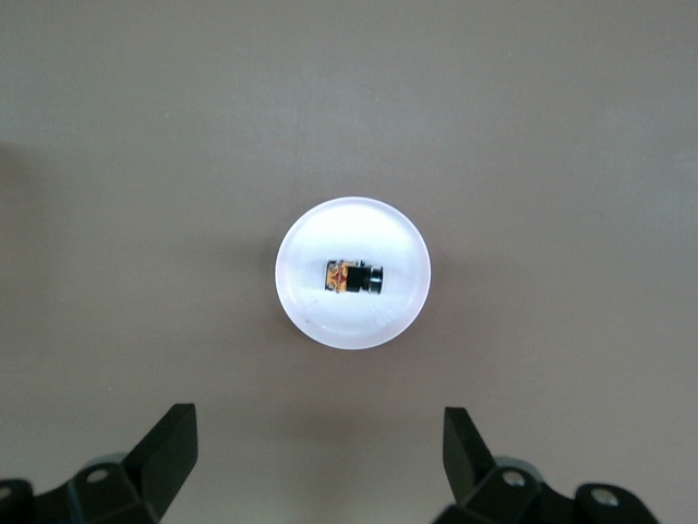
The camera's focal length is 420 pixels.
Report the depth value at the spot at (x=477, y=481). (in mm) Looks like 112 mm.
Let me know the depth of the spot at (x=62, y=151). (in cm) It's about 48.2 cm away.
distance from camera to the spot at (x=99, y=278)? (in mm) About 509 mm from the camera.
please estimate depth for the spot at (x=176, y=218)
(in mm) I'd estimate 499 mm.
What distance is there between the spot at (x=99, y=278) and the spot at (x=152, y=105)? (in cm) About 21.6 cm apart.
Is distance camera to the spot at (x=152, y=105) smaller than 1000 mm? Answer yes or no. Yes.
